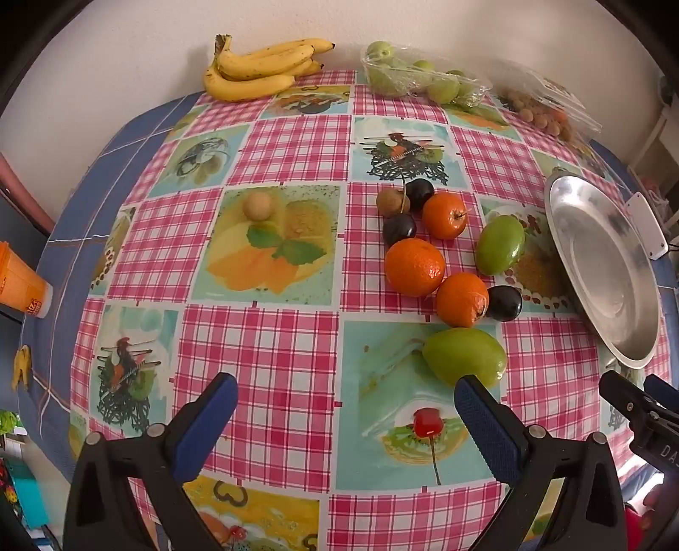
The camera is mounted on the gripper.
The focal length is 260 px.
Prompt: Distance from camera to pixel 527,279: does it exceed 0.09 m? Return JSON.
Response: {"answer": true}

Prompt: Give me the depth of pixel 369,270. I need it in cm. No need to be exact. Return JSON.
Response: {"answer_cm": 19}

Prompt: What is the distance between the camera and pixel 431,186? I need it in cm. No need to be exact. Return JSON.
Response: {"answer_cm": 19}

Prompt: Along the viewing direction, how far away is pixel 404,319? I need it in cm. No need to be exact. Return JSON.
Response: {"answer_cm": 18}

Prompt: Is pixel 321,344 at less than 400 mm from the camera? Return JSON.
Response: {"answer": true}

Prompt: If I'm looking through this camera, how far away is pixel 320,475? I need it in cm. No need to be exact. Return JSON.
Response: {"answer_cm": 14}

